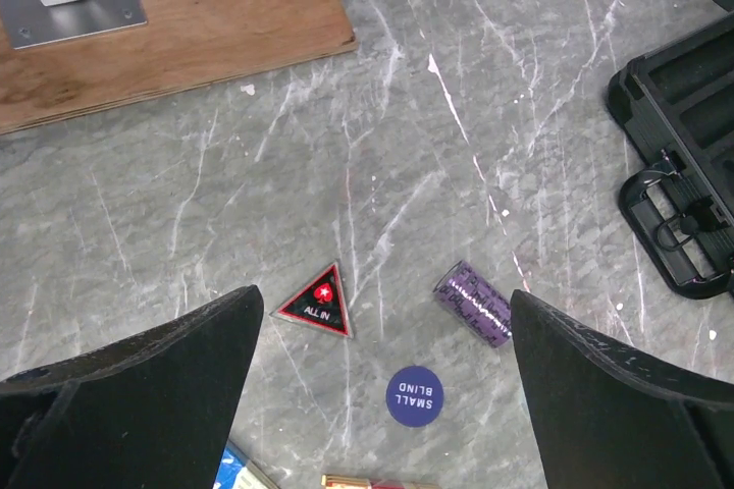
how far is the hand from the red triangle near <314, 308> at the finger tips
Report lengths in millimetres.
about 216 mm
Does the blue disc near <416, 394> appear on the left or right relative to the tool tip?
right
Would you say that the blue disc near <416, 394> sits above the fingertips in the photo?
no
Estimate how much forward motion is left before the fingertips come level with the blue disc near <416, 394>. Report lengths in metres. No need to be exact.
about 0.05 m
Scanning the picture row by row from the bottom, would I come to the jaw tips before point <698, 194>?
yes
